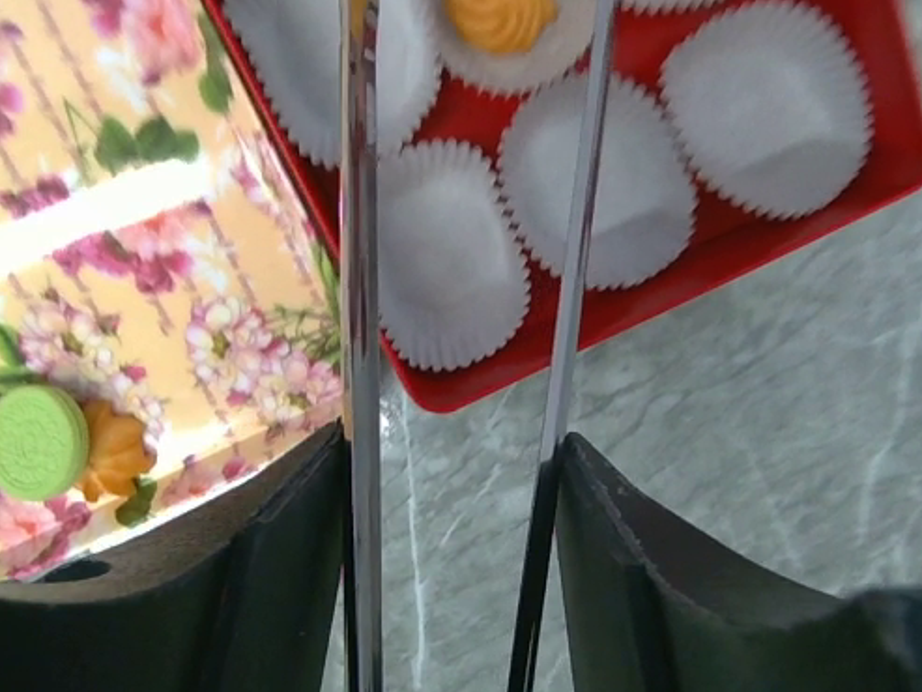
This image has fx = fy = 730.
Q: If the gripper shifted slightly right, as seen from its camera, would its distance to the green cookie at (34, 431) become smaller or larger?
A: larger
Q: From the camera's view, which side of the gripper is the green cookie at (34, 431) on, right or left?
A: left
